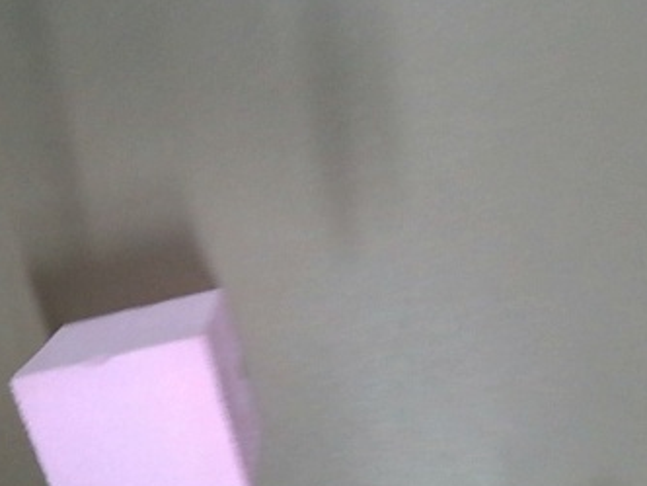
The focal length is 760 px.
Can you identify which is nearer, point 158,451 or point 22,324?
point 158,451

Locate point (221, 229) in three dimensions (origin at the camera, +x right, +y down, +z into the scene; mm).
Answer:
(-37, -4, 280)

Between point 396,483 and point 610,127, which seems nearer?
point 610,127

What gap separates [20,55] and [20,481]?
0.527ft

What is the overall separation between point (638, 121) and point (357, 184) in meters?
0.105

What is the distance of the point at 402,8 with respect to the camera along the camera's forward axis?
0.882 ft

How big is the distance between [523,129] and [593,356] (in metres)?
0.093

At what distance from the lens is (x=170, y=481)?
22.9cm

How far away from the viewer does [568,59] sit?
0.274 m

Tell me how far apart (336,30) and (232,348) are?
0.384 ft

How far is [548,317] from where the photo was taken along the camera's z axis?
11.40 inches

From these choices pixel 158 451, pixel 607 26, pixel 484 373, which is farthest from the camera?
pixel 484 373

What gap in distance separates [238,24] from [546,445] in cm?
19.9

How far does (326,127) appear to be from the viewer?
275 millimetres

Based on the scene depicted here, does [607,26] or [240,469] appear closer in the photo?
[240,469]

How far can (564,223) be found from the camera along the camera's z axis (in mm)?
284

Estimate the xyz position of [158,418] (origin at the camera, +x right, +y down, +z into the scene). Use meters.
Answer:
(-0.050, 0.054, 0.227)

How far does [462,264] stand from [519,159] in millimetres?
43

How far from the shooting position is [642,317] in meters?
0.291

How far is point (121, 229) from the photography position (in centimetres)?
27.9

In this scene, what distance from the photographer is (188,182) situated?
277 mm

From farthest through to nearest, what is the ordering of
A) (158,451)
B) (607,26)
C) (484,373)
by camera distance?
(484,373) → (607,26) → (158,451)

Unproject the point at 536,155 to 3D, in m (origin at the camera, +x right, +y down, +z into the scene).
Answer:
(0.078, -0.032, 0.279)
